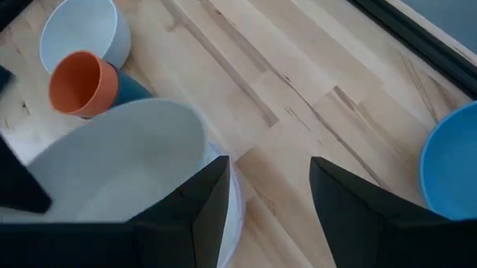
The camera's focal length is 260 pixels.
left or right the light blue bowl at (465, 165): right
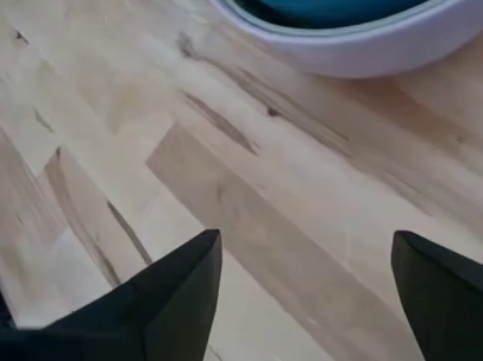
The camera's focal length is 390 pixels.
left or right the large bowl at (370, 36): right
